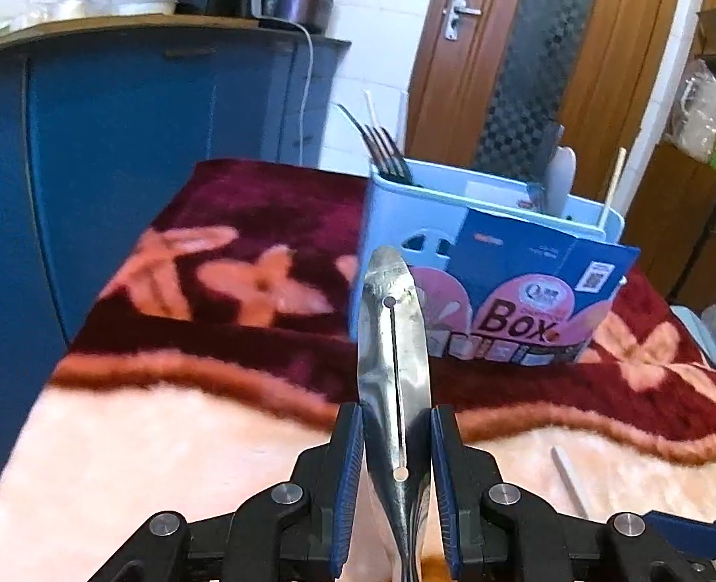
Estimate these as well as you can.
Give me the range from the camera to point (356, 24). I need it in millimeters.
Around 1296 millimeters

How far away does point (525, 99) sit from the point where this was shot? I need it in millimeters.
Around 1258 millimeters

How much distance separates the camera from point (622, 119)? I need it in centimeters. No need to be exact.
Around 117 centimeters

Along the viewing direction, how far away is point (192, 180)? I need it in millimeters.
Around 444 millimeters

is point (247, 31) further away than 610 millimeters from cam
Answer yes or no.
Yes

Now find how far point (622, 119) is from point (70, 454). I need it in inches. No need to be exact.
Around 65 inches

